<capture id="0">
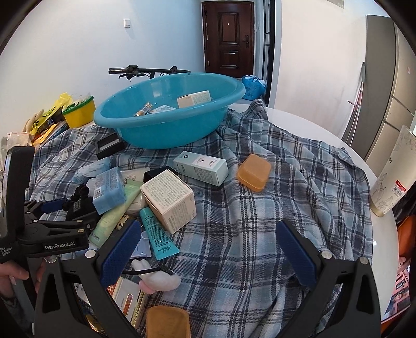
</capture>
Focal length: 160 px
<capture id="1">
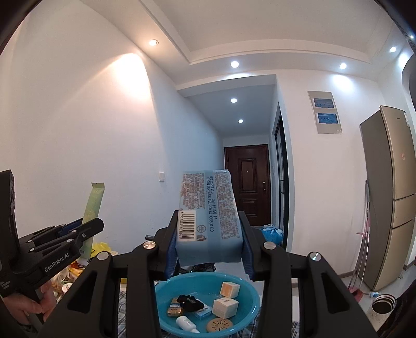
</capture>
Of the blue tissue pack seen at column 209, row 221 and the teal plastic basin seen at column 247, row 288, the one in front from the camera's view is the blue tissue pack.
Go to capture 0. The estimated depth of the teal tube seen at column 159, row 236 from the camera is seventeen centimetres.
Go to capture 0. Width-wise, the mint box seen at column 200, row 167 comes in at four centimetres.
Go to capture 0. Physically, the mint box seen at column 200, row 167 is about eight centimetres in length.
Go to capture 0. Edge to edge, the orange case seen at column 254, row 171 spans four centimetres.
